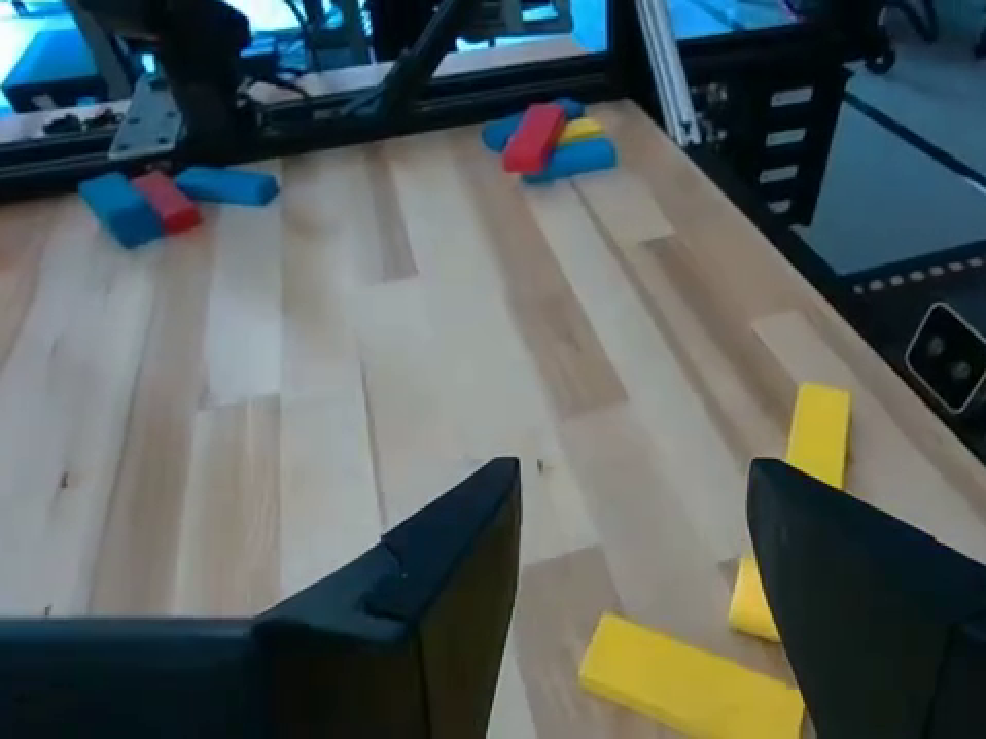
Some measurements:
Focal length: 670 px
- For the red block at (527, 151) to end up at the yellow block at (707, 696), does it shift right or left?
= right
- Image-space vertical direction needed to move the red block at (527, 151) onto the yellow block at (707, 696): up or down?
= down
- Compared with the yellow block at (707, 696), is the red block at (527, 151) farther from the camera or closer to it?
= farther
